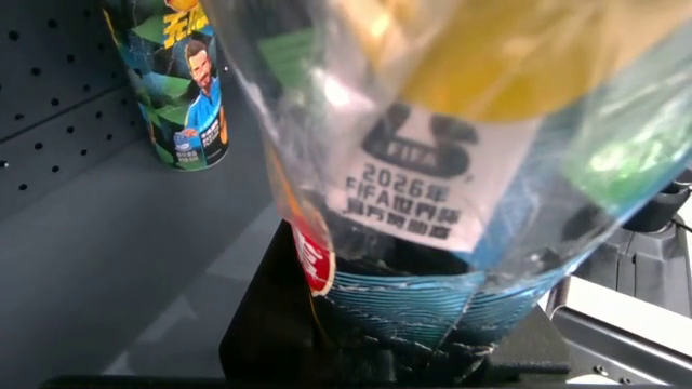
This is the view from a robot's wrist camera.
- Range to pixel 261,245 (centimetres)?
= 27.8
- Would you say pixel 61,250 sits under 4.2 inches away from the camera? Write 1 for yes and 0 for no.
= 0
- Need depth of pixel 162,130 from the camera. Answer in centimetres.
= 28.6
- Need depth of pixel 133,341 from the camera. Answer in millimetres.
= 217
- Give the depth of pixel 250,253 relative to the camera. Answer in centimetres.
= 27.1
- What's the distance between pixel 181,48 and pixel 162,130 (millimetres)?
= 73
